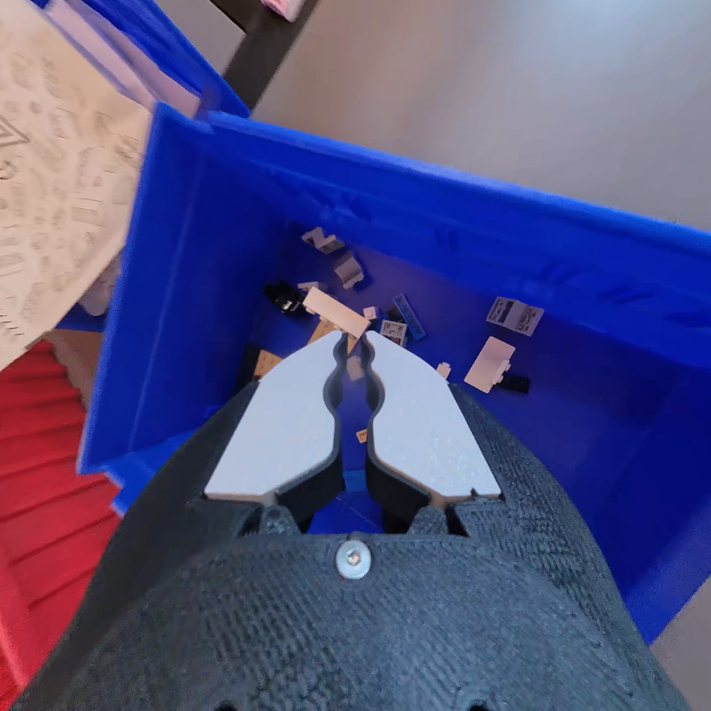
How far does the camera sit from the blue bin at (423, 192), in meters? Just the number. 0.107
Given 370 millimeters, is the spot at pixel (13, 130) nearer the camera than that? Yes
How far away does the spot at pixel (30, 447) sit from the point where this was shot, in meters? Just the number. 0.252
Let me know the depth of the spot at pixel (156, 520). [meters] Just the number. 0.058
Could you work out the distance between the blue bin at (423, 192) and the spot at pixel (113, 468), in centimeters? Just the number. 23.6
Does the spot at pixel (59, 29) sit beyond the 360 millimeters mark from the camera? No
